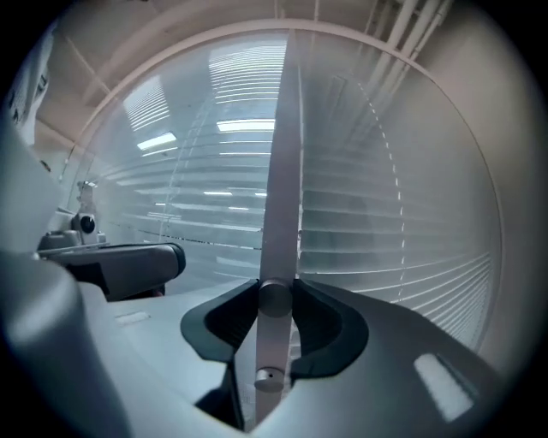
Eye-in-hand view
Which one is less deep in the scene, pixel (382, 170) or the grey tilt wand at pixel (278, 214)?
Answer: the grey tilt wand at pixel (278, 214)
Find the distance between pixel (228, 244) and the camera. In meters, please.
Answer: 0.152 m
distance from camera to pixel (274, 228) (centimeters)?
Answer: 11.1 cm
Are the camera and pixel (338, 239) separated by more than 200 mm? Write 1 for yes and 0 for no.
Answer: 0
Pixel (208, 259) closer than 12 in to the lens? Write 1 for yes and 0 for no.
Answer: 1
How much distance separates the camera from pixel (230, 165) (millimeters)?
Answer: 174 mm
